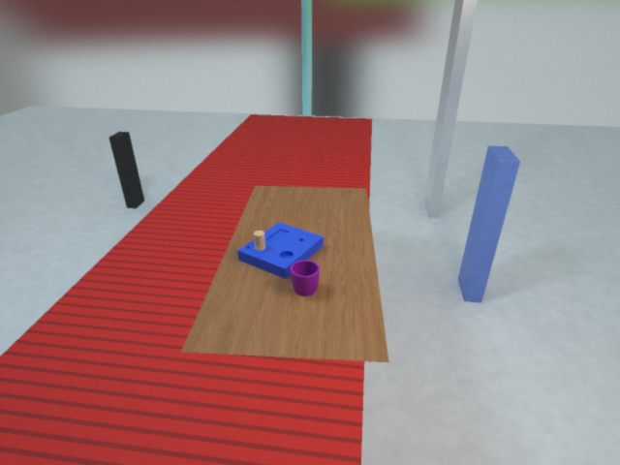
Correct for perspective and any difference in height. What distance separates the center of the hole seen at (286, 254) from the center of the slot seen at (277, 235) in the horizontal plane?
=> Around 76 mm.
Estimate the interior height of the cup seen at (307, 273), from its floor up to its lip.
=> Around 43 mm.
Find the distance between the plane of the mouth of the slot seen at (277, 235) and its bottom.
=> Around 4 mm.
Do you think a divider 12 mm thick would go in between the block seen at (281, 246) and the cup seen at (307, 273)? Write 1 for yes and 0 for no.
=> 1
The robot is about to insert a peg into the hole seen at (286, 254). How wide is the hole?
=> Around 28 mm.
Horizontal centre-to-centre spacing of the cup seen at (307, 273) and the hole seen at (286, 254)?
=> Around 87 mm.
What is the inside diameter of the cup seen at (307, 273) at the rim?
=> Around 45 mm.
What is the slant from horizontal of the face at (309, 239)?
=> Around 1°.
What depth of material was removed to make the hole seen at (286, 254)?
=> Around 10 mm.
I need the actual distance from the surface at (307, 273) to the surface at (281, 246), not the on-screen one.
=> Around 102 mm.
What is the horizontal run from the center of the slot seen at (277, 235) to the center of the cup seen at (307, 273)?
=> Around 162 mm.
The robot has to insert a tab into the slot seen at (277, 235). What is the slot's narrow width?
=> Around 24 mm.
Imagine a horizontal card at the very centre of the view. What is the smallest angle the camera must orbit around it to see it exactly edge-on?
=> Around 30°.
